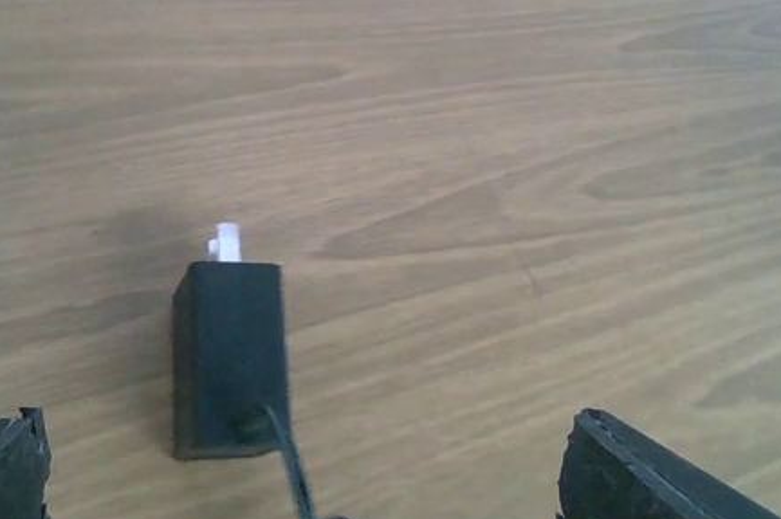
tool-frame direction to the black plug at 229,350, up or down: down
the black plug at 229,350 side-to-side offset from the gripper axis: left: 1.8 cm
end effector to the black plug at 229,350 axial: 7.7 cm
